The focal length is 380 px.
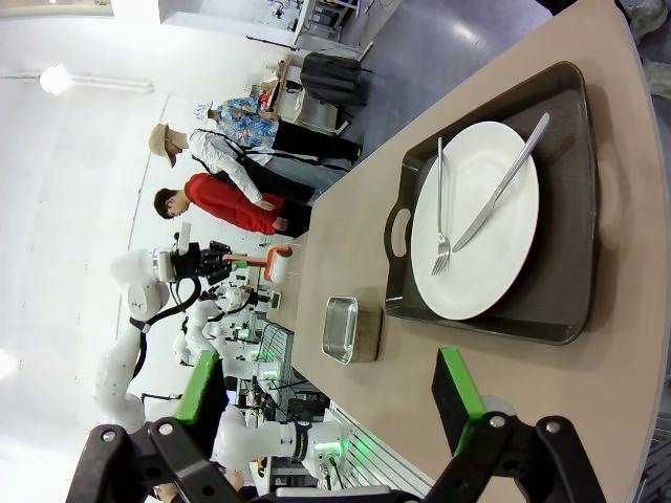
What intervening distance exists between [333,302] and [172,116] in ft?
13.40

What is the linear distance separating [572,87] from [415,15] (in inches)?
128.99

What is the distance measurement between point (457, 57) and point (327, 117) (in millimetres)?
2657

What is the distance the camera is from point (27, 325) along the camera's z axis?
337.5cm

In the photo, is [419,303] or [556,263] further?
[419,303]

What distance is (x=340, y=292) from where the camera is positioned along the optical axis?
94.4 centimetres

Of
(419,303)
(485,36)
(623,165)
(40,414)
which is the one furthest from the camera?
(40,414)

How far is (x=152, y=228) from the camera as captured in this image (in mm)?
3903

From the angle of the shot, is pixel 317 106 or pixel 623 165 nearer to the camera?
pixel 623 165

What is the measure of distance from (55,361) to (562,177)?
4936 millimetres

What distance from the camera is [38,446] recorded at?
3.34 m

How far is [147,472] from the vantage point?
3.44 inches

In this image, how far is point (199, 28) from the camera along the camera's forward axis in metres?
3.43

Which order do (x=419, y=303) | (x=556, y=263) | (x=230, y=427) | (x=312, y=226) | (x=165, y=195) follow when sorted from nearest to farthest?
1. (x=556, y=263)
2. (x=419, y=303)
3. (x=230, y=427)
4. (x=312, y=226)
5. (x=165, y=195)

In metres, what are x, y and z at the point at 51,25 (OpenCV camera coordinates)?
(-3.154, -2.571, 2.747)

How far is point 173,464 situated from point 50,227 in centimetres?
471.2

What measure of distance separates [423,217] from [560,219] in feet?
0.83

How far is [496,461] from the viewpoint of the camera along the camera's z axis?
0.267 ft

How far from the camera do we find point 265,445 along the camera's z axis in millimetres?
1017

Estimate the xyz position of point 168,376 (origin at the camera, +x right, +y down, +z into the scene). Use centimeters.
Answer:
(-182.1, 128.2, 370.4)

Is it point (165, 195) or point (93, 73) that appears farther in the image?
point (93, 73)

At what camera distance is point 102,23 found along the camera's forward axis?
2987 millimetres

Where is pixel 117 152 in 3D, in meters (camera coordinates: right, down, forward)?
(-2.494, -1.202, 3.730)
